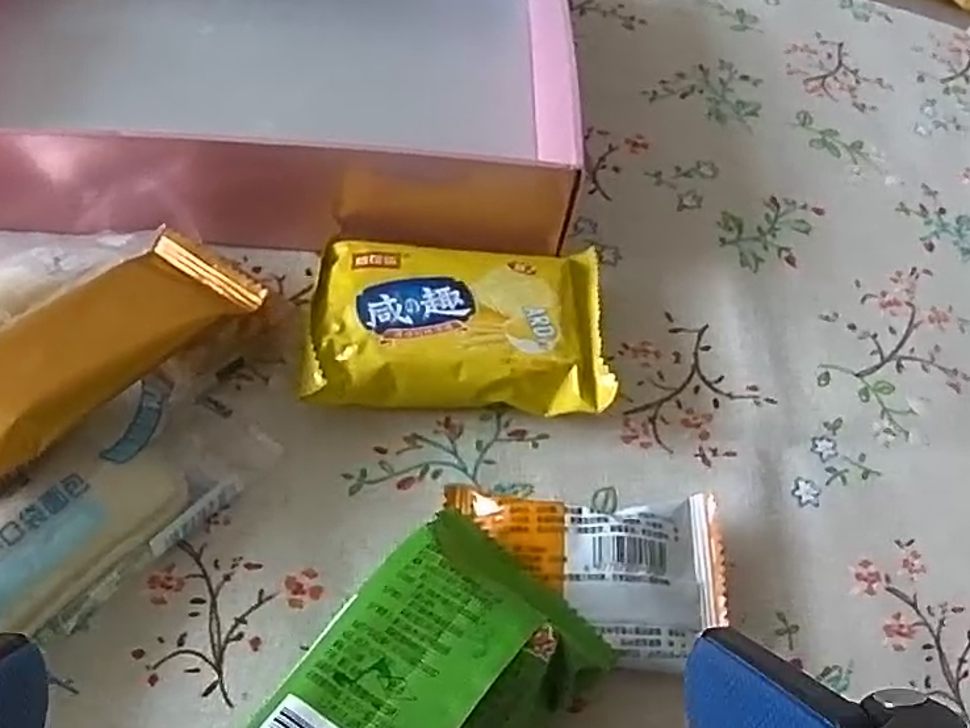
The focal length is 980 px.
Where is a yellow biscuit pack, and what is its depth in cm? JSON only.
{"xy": [451, 331], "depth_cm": 27.2}
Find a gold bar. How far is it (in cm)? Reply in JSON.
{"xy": [78, 377], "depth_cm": 23.7}
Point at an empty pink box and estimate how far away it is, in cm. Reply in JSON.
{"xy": [234, 50], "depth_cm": 38.3}
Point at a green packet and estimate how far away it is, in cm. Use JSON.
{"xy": [380, 719], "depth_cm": 18.6}
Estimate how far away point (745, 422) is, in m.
0.281
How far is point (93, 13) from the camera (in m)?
0.398
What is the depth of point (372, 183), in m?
0.291
